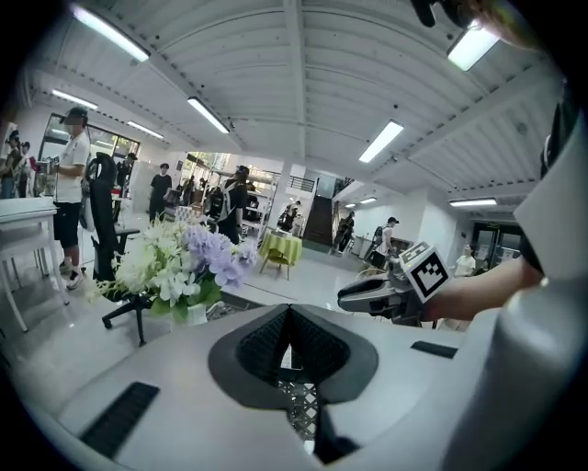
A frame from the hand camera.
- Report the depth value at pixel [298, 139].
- Approximately 2.89 meters.
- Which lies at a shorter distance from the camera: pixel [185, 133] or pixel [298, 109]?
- Pixel [298, 109] is closest.
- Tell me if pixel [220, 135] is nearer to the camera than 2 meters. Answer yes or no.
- No
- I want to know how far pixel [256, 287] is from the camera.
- Roughly 1.89 meters.
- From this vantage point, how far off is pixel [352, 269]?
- Around 3.92 meters.
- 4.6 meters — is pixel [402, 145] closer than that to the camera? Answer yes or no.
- Yes
